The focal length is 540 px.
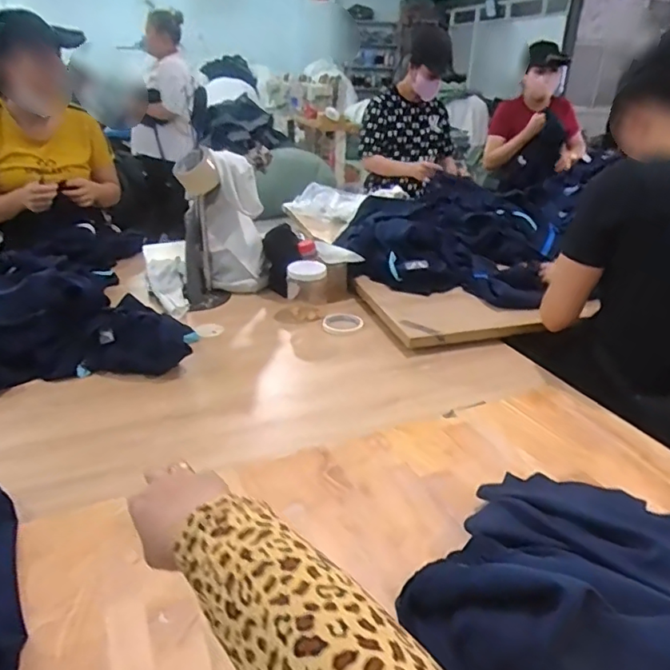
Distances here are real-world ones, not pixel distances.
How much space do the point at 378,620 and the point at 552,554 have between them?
0.372 metres

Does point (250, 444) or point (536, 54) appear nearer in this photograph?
point (250, 444)

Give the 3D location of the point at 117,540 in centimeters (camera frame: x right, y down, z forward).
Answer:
(-27.6, 26.2, 69.3)

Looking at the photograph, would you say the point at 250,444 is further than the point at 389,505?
Yes

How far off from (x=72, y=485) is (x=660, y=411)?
105.7 cm

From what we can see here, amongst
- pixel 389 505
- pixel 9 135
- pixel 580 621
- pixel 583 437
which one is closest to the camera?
pixel 580 621

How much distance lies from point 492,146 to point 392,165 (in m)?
0.631

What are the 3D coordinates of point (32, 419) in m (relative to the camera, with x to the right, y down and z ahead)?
(-0.511, 0.142, 0.921)

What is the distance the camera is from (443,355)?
3.802ft

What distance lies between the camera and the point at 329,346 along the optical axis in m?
1.208

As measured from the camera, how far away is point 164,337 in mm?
1084

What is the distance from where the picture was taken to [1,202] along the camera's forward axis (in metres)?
1.498

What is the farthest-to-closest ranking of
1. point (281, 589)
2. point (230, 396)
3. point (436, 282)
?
point (436, 282) > point (230, 396) > point (281, 589)

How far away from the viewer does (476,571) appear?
19.24 inches

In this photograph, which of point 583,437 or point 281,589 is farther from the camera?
point 583,437

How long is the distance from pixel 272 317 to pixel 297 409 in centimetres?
35.9

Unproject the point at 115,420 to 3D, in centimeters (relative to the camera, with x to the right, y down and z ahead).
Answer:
(-37.2, 14.5, 92.5)

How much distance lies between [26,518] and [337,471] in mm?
428

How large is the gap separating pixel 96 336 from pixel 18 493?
36.4cm

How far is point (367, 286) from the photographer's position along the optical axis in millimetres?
1415

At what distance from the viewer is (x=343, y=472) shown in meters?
0.824

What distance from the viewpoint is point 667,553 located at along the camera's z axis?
52.3 cm

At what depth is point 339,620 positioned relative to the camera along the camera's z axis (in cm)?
24.9
